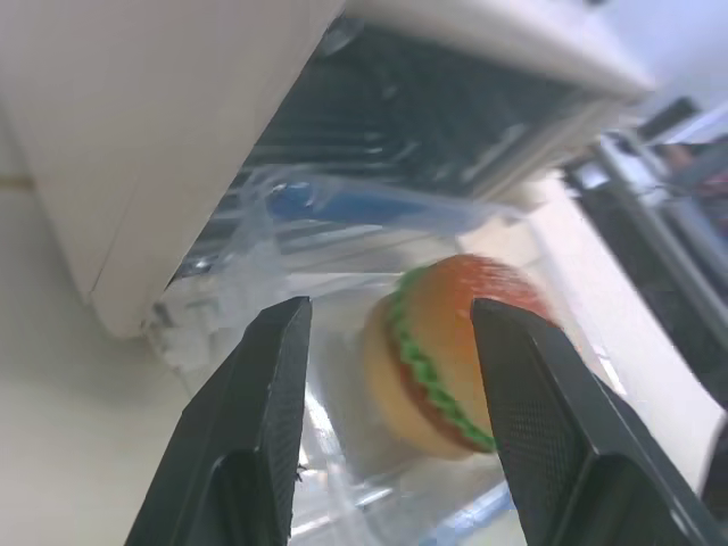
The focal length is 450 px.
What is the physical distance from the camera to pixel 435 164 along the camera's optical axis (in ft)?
1.086

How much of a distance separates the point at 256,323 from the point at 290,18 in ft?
0.202

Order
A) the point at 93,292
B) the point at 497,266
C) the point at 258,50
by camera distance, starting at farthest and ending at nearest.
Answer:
the point at 497,266 > the point at 93,292 > the point at 258,50

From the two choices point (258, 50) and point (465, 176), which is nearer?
point (258, 50)

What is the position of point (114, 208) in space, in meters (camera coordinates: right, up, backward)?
(-0.080, 0.021, -0.143)

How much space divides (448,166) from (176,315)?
22.3cm

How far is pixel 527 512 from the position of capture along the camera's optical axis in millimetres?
74

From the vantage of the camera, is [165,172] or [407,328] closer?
[165,172]

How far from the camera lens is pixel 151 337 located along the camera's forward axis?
0.186 m

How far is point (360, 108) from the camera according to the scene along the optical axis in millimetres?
314

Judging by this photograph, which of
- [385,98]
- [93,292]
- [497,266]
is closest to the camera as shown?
[93,292]

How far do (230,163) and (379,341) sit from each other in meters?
0.135

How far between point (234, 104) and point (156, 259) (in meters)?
0.064

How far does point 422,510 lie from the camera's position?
0.708ft

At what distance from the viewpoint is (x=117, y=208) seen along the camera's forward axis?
0.142m

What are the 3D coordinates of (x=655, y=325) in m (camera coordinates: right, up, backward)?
(0.337, -0.059, -0.511)

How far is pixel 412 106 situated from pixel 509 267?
156 mm

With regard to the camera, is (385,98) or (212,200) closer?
(212,200)

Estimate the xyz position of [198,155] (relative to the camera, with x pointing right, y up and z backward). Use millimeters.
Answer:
(-42, 30, -113)

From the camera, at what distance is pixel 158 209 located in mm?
129

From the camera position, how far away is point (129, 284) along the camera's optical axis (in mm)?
157

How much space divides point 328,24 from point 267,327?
61 millimetres

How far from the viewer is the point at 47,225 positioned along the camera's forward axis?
0.188 m
